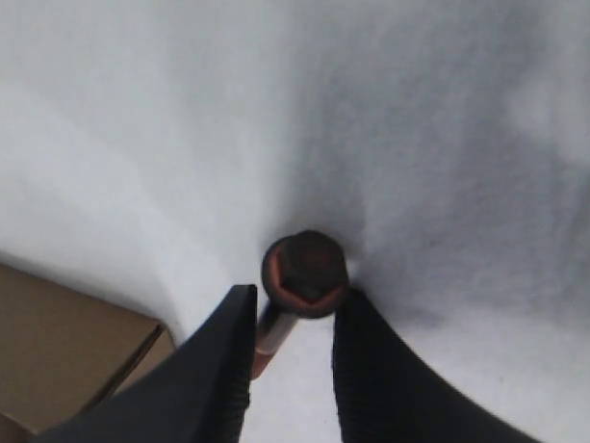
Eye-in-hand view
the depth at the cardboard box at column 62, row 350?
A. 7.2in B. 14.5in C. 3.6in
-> A
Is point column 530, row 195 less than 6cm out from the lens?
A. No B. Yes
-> A
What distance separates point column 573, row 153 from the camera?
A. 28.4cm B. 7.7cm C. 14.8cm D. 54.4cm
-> B
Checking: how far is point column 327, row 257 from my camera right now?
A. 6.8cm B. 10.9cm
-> B
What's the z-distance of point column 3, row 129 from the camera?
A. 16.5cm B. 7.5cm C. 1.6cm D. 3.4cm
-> A
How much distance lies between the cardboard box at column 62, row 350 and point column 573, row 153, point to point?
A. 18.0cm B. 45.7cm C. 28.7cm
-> A
